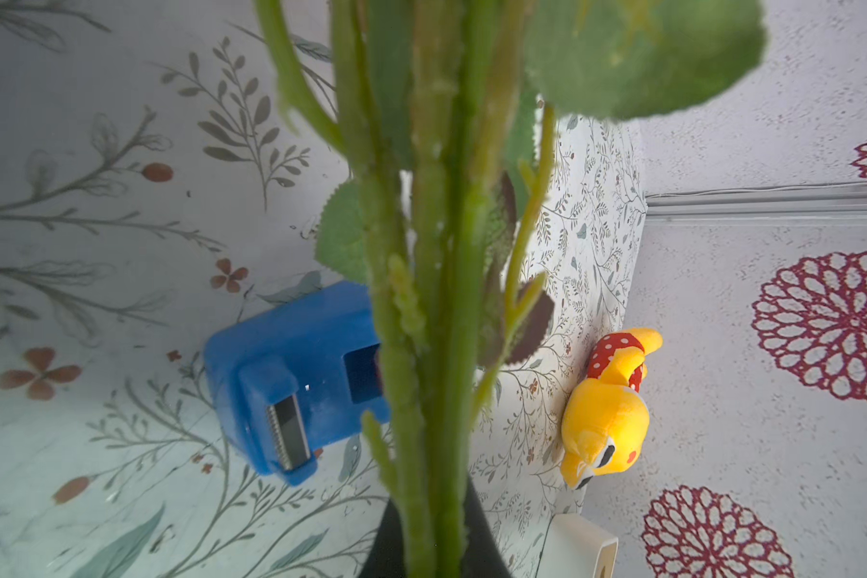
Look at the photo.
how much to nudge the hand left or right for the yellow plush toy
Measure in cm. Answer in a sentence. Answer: The lateral offset of the yellow plush toy from the gripper fingertips is 17.5 cm to the right.
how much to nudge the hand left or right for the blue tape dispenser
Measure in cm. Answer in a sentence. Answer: The lateral offset of the blue tape dispenser from the gripper fingertips is 5.3 cm to the left.
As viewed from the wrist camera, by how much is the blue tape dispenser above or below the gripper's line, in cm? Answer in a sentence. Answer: In the wrist view, the vertical jog that puts the tool tip in line with the blue tape dispenser is 1.2 cm up.
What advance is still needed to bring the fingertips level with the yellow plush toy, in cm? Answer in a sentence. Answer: Projected onto the approach axis, the distance from the fingertips to the yellow plush toy comes to 18.1 cm.
